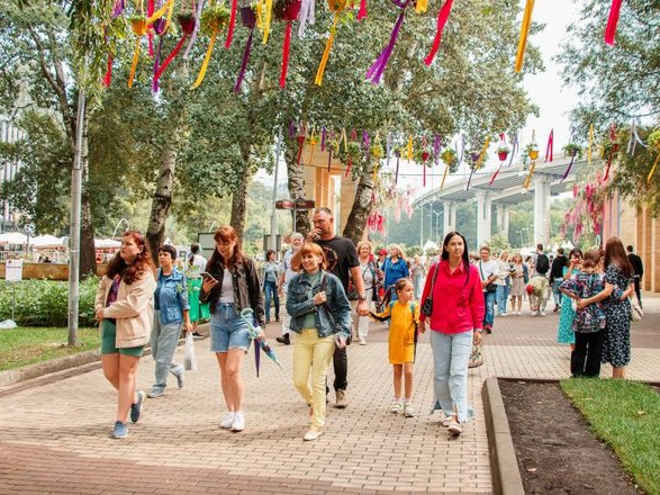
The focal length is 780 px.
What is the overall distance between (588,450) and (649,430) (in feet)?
2.47

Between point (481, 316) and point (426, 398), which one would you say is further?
point (426, 398)

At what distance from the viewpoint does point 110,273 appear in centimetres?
693

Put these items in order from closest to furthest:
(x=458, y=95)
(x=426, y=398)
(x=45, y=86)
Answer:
(x=426, y=398), (x=45, y=86), (x=458, y=95)

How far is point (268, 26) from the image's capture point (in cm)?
859

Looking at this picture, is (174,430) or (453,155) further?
(453,155)

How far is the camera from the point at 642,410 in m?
7.21

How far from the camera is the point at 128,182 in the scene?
34.2 meters

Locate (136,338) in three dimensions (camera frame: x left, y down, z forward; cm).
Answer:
(164, 77, 663)

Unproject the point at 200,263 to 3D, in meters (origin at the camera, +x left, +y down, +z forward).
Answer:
(2.37, 0.30, 14.37)

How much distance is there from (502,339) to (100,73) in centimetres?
950

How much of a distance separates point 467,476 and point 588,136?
19865 mm

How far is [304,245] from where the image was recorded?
7142mm

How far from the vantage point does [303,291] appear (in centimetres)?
704

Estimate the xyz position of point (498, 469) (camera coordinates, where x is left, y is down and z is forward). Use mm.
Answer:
(-1139, 1500, 5251)

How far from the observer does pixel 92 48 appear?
803cm

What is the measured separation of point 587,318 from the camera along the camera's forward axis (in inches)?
345

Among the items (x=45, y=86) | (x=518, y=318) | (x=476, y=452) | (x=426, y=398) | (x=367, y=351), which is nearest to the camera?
(x=476, y=452)

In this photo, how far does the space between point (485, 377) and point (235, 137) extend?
13.4m

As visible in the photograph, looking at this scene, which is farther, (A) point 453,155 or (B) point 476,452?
(A) point 453,155

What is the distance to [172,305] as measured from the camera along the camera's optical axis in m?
8.87

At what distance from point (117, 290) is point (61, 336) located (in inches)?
330

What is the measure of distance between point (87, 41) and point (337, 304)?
3621 millimetres
